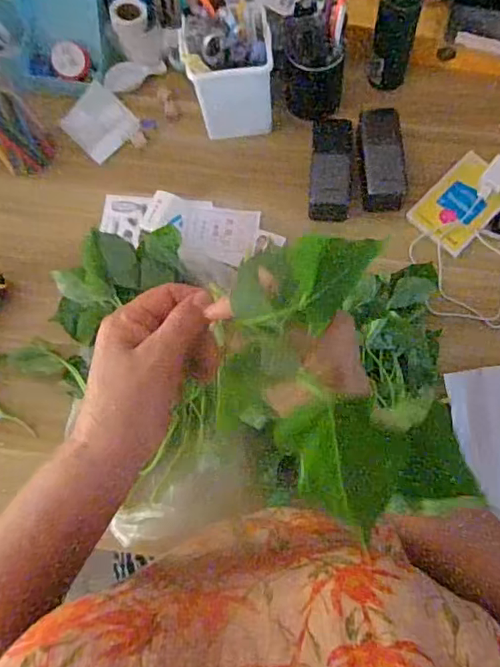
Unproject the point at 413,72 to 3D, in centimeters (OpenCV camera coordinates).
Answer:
(23.3, -37.1, 74.5)

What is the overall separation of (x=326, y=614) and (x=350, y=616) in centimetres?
1.3

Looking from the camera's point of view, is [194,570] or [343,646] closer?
[343,646]

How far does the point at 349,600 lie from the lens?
0.277m

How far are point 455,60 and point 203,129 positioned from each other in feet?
1.209

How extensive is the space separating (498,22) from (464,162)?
0.195 m

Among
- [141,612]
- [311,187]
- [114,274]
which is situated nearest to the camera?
[141,612]

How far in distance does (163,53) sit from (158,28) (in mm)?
33

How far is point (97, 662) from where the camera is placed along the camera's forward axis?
25.7 cm

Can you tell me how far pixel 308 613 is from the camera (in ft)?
0.911

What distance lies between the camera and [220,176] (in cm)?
75.1

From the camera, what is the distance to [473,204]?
2.323 feet

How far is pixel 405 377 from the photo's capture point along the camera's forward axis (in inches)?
23.96

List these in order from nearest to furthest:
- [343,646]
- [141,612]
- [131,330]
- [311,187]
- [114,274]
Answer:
[343,646] < [141,612] < [131,330] < [114,274] < [311,187]

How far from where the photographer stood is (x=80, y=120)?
793 mm

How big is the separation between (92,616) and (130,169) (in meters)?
0.628

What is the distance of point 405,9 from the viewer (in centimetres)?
67.7

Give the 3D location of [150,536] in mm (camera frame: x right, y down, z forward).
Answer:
(-110, 227, 599)

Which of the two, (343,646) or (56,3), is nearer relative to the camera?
(343,646)

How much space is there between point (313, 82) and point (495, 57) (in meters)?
0.267

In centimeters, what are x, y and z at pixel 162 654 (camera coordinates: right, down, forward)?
(-4.3, 16.0, 26.6)

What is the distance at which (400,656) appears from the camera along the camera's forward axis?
0.247 meters

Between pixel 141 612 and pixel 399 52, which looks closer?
pixel 141 612
